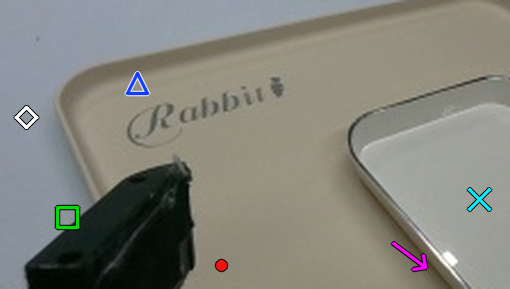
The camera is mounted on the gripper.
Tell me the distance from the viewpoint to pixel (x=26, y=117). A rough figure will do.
approx. 300 mm
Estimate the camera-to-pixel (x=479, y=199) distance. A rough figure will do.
approx. 261 mm
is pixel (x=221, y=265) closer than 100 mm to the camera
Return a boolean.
false
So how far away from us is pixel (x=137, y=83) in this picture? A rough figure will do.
approx. 323 mm
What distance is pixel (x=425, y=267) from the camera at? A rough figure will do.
approx. 230 mm
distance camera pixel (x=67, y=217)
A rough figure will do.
approx. 249 mm
